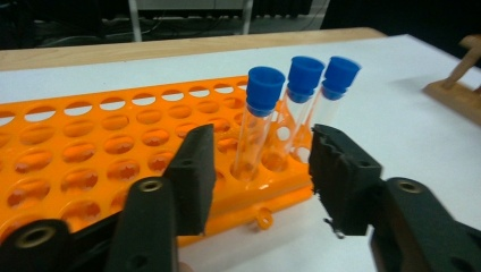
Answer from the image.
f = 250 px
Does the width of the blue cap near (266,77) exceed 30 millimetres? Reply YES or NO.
NO
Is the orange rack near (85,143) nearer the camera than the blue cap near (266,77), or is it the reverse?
The blue cap is nearer the lens.
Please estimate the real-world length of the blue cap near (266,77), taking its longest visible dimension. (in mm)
around 23 millimetres
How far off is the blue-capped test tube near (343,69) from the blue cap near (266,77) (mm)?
approx 43 millimetres
